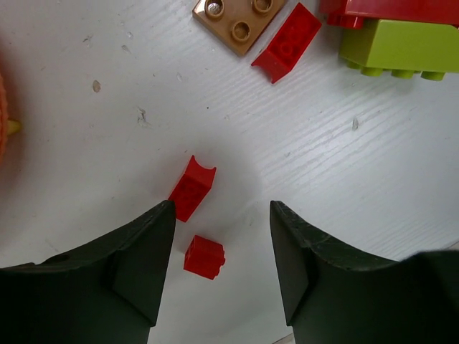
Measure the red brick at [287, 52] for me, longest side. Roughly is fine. Along its longest axis, the red brick at [287, 52] measures 35 mm.
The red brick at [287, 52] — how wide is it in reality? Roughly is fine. The breadth of the red brick at [287, 52] is about 16 mm.
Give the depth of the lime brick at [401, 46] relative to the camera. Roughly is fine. The z-distance from the camera to the lime brick at [401, 46] is 121 mm.
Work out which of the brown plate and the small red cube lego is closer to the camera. Between the brown plate and the small red cube lego, the one more in the foreground is the brown plate.
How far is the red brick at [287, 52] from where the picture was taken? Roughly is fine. The camera sees the red brick at [287, 52] at a depth of 133 mm.
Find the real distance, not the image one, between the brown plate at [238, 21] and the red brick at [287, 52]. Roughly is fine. The distance separating the brown plate and the red brick at [287, 52] is roughly 27 mm.
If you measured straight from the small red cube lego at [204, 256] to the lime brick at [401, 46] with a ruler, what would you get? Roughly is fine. distance from the small red cube lego to the lime brick at [401, 46] is roughly 143 mm
